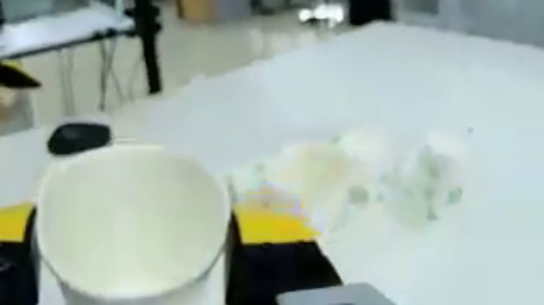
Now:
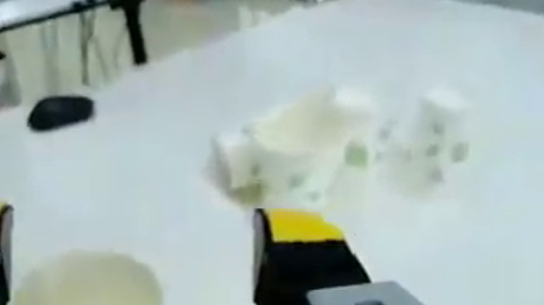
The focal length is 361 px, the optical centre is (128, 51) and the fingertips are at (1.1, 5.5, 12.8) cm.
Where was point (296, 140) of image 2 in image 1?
[304, 179]
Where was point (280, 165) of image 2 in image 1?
[288, 203]
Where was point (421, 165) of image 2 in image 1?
[419, 203]
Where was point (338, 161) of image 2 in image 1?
[342, 200]
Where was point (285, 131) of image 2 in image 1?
[294, 170]
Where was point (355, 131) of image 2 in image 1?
[358, 171]
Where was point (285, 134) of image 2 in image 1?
[294, 173]
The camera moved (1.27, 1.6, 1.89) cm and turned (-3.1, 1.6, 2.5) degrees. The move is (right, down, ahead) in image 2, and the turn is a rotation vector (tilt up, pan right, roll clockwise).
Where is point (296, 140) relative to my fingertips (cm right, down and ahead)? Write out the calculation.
In image 1: (304, 179)
Lens distortion: too large to triangulate
Estimated depth ≈ 21.6 cm
Right of the camera ≈ 11.2 cm
Down from the camera ≈ 5.9 cm
From the fingertips = (right, down, depth) - fingertips = (11.2, 5.9, 21.6) - (1.1, 5.5, 12.8) = (10.1, 0.4, 8.8) cm
Between the fingers? no
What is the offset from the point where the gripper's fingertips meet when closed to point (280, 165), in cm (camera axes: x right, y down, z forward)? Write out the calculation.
In image 1: (288, 203)
Lens distortion: too large to triangulate
Estimated depth ≈ 21.4 cm
Right of the camera ≈ 10.0 cm
Down from the camera ≈ 7.5 cm
From the fingertips = (right, down, depth) - fingertips = (10.0, 7.5, 21.4) - (1.1, 5.5, 12.8) = (8.9, 2.0, 8.6) cm
Between the fingers? no
